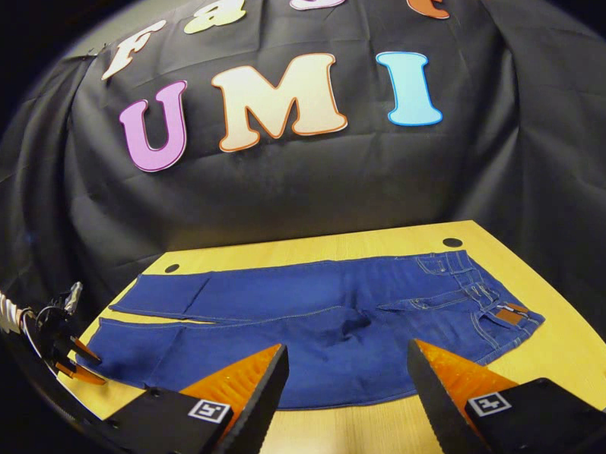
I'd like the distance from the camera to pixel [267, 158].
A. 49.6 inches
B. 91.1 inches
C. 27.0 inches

C

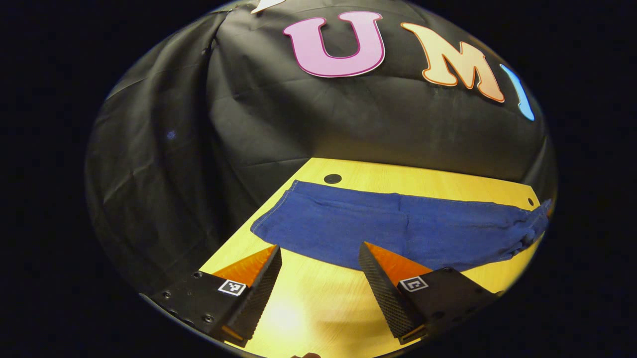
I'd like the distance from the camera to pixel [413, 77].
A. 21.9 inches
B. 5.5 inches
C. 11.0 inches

C

